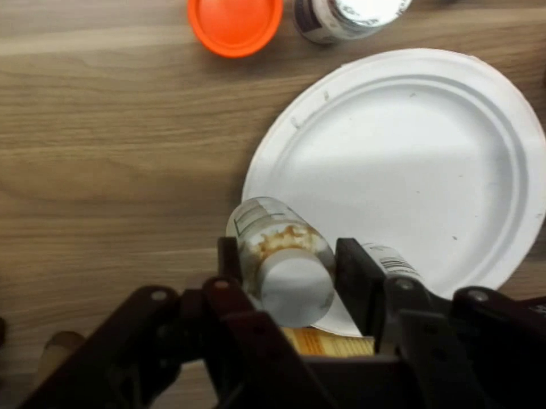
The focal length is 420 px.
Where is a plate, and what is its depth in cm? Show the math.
Position in the image: (401, 155)
Opposite edges: (292, 102), (545, 216)
Size in pixels = sqrt((545 - 292)^2 + (216 - 102)^2) = 277 px
Physical size: about 20.0 cm
Distance = focal length * physical size / size in pixels = 420 * 20.0 / 277 = 30.3 cm
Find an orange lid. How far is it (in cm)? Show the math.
Position in the image: (235, 24)
Opposite edges: (193, 28), (277, 28)
Size in pixels = 277 - 193 = 84 px
Physical size: about 4.4 cm
Distance = focal length * physical size / size in pixels = 420 * 4.4 / 84 = 22.0 cm
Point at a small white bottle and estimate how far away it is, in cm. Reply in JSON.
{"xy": [285, 251], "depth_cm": 15.4}
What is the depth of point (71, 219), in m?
0.319
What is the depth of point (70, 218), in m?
0.319
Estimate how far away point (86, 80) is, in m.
0.286
